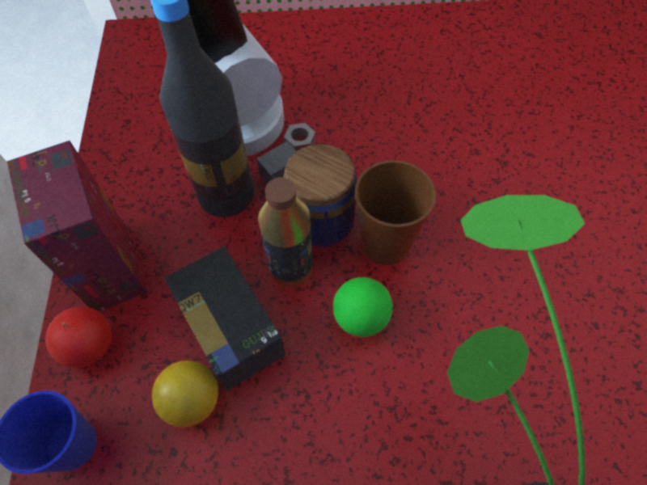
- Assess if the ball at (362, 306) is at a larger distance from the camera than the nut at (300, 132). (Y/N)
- N
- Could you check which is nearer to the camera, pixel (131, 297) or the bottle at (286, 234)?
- The bottle at (286, 234)
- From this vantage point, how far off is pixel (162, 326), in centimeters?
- Roughly 62.5 cm
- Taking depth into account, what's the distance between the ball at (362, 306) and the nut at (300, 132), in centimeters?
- Roughly 30.5 cm
